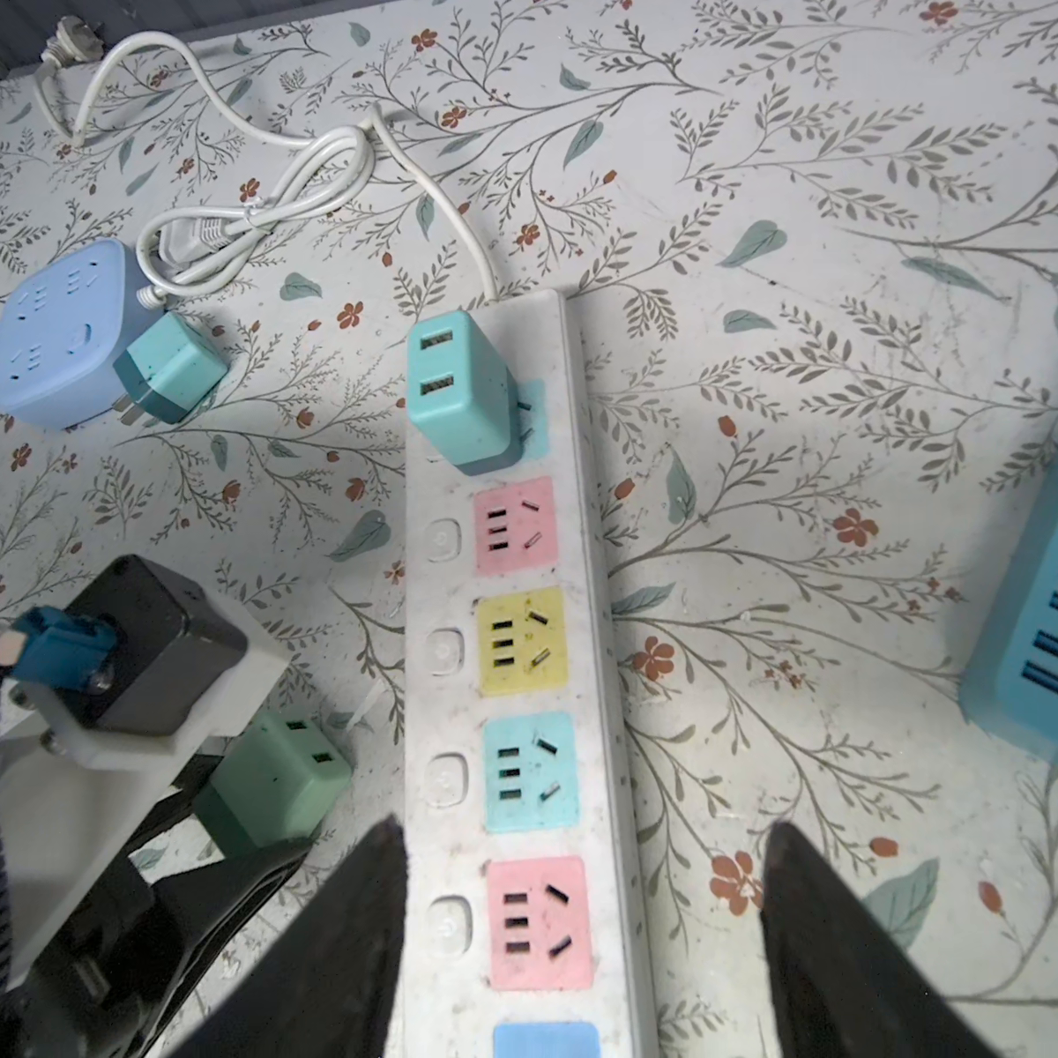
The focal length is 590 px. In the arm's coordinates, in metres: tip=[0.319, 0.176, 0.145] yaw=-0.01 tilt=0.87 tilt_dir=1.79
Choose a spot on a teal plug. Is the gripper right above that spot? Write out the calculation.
Teal plug: at (171, 368)
Going straight down, the gripper lands at: (675, 802)
Gap right in the image ≈ -0.255 m
Gap up in the image ≈ 0.199 m
Image right, in the arm's axes = (cos(yaw), sin(yaw)) = (cos(-0.01), sin(-0.01)) = (1.000, -0.010)
Image up, in the arm's axes = (-sin(yaw), cos(yaw)) = (0.010, 1.000)
Move = gap right · image right + gap up · image up = -0.255 · (1.000, -0.010) + 0.199 · (0.010, 1.000) = (-0.253, 0.202) m
New position = tip + move = (0.319, 0.176) + (-0.253, 0.202) = (0.066, 0.378) m
Length of the move = √((-0.253)² + 0.202²) = 0.324 m
Lined up (within 0.02 m)? 0.324 ≥ 0.02, so no
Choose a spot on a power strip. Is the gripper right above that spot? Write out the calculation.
Power strip: at (524, 931)
Going straight down, the gripper lands at: (675, 802)
Gap right in the image ≈ -0.047 m
Gap up in the image ≈ -0.033 m
Image right, in the arm's axes = (cos(yaw), sin(yaw)) = (cos(-0.01), sin(-0.01)) = (1.000, -0.010)
Image up, in the arm's axes = (-sin(yaw), cos(yaw)) = (0.010, 1.000)
Move = gap right · image right + gap up · image up = -0.047 · (1.000, -0.010) + (-0.033) · (0.010, 1.000) = (-0.047, -0.033) m
New position = tip + move = (0.319, 0.176) + (-0.047, -0.033) = (0.272, 0.143) m
Length of the move = √((-0.047)² + (-0.033)²) = 0.057 m
Lined up (within 0.02 m)? 0.057 ≥ 0.02, so no
